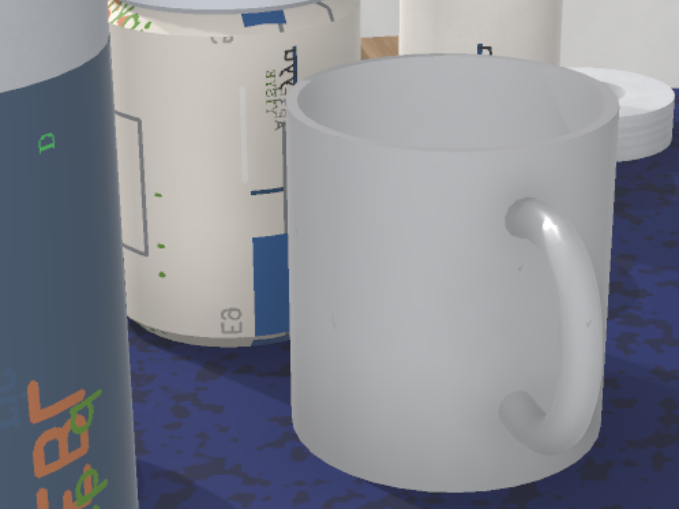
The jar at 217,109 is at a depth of 47.9 cm.
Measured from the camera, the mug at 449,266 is 40.9 cm away.
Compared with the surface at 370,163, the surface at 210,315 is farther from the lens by 9.9 cm.
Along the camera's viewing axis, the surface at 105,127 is 27.6 cm out.
